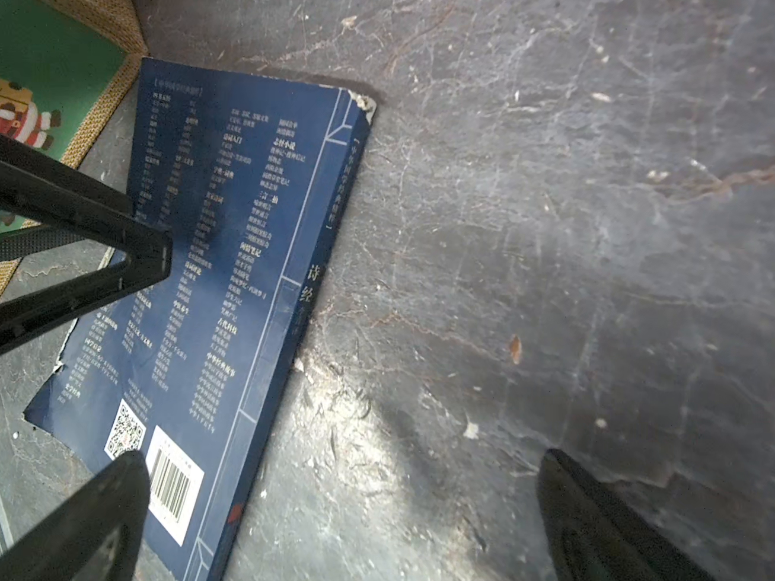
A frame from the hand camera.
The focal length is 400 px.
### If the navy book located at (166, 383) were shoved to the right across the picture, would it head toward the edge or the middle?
the middle

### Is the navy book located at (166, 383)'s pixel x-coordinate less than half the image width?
yes

